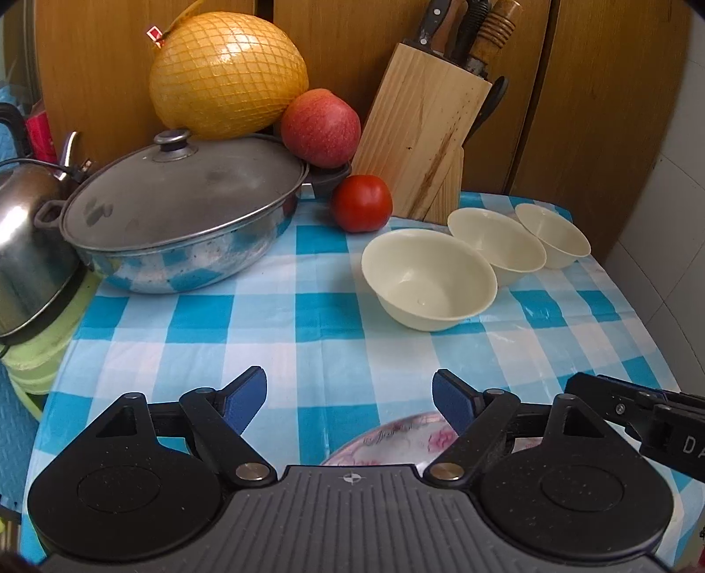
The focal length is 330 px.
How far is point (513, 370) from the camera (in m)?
0.257
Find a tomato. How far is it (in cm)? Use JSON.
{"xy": [361, 203], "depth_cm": 34.2}
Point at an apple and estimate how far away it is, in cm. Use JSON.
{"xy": [319, 126], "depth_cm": 27.8}
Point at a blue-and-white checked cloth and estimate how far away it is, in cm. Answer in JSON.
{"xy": [302, 315], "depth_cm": 28.2}
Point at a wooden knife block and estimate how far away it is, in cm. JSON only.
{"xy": [427, 104], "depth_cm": 31.0}
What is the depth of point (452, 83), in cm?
28.9
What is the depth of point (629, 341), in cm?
29.4
